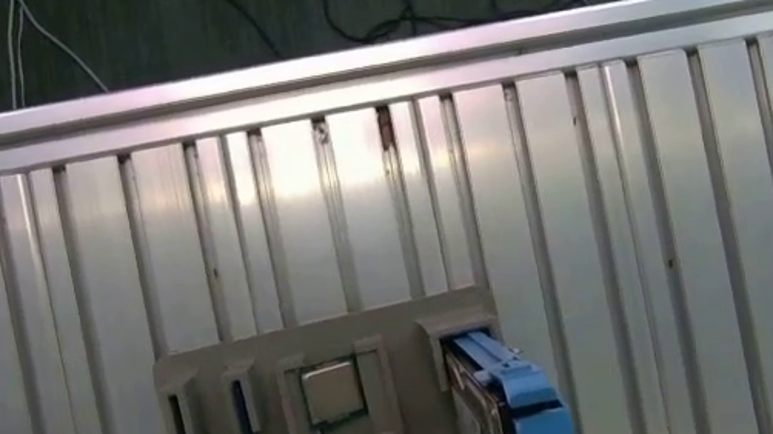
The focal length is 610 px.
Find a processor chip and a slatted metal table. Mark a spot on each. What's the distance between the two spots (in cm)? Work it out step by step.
Processor chip: at (333, 391), depth ≈ 35.4 cm
Slatted metal table: at (622, 214), depth ≈ 38.1 cm
Gap across the image ≈ 20.7 cm
Depth gap = 38.1 - 35.4 = 2.7 cm
Straight-line distance = √(gap across the image² + depth gap²) = √(20.7² + 2.7²) = 20.9 cm
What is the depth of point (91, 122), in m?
0.369
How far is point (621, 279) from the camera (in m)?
0.380
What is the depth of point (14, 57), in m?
1.188
